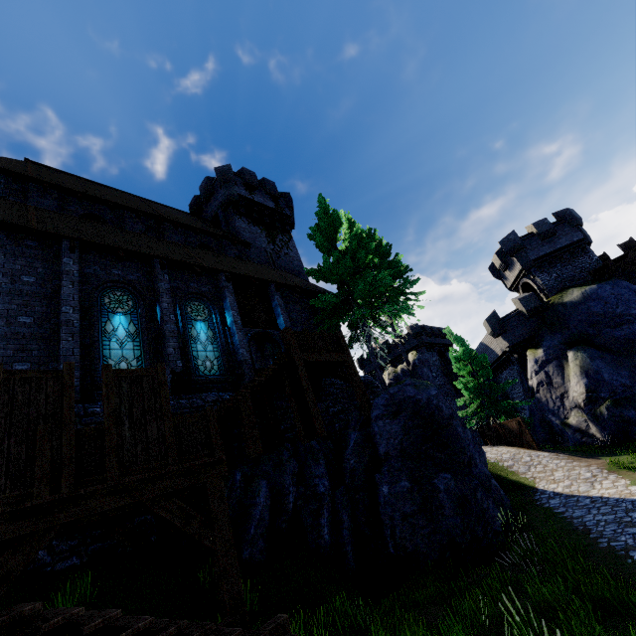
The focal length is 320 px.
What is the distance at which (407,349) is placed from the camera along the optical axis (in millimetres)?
44344

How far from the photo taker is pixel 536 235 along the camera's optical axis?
1147 inches

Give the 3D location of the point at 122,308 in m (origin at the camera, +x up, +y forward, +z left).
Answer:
(0.35, 11.62, 7.14)

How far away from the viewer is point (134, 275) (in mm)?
12586

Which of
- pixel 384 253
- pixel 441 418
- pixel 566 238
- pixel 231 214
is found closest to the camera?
pixel 441 418

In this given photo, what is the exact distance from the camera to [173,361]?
11297 millimetres

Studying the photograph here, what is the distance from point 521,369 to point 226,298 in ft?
87.1

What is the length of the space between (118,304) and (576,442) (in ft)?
90.2

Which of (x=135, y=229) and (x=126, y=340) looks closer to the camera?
(x=126, y=340)

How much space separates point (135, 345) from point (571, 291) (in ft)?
100

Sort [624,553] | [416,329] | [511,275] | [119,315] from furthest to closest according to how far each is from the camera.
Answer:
[416,329]
[511,275]
[119,315]
[624,553]

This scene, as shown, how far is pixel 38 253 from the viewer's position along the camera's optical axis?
1062 centimetres

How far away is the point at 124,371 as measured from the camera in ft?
21.2

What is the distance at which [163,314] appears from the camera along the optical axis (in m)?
12.0

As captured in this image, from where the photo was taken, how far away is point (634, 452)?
52.1 ft

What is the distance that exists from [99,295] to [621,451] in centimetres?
2552

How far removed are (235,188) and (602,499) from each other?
1090 inches

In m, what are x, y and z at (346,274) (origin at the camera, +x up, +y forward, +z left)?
(2.30, 16.95, -1.51)

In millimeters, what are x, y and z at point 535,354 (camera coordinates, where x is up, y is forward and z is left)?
(-2939, 25766, -17593)

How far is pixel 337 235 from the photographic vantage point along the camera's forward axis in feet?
63.5

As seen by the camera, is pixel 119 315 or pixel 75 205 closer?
pixel 119 315

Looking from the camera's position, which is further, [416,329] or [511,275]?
[416,329]

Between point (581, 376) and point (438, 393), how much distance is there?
15.5 meters
